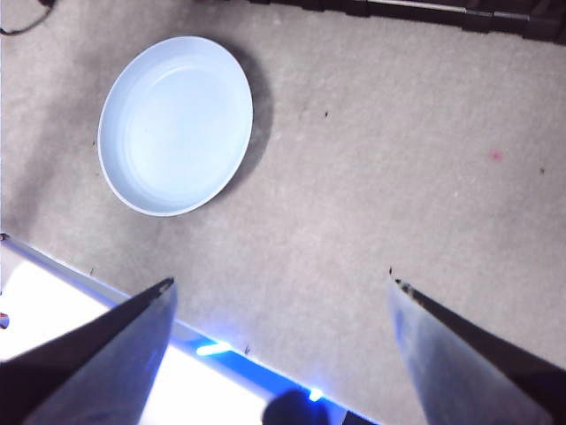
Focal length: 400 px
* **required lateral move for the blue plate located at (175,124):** left
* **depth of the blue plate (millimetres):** 459
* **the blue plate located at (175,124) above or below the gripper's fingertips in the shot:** above
